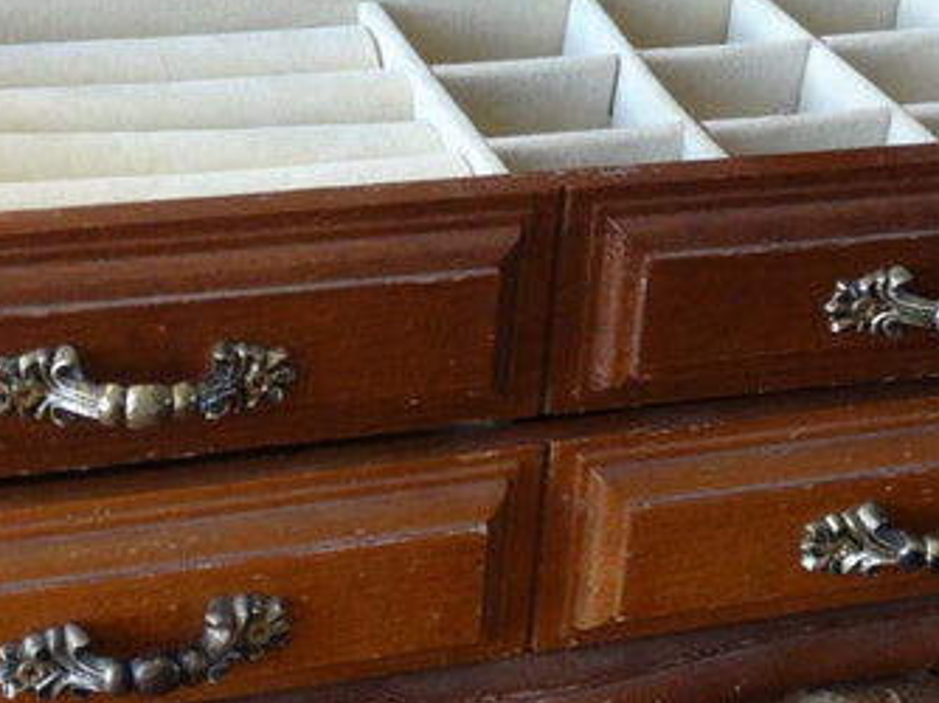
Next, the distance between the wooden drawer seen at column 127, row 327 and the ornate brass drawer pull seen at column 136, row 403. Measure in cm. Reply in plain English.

The distance separating the wooden drawer seen at column 127, row 327 and the ornate brass drawer pull seen at column 136, row 403 is roughly 1.3 centimetres.

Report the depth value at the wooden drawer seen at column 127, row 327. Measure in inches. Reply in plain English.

From where the picture was taken, the wooden drawer seen at column 127, row 327 is about 19.9 inches away.

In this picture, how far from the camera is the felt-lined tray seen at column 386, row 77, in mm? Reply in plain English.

From the viewpoint of this photo, the felt-lined tray seen at column 386, row 77 is 590 millimetres away.

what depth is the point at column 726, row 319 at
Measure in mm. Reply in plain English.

The range from the camera to the point at column 726, row 319 is 534 millimetres.

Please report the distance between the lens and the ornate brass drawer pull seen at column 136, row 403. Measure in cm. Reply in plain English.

Along the camera's viewing axis, the ornate brass drawer pull seen at column 136, row 403 is 50.2 centimetres out.

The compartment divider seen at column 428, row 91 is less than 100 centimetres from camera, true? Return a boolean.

True

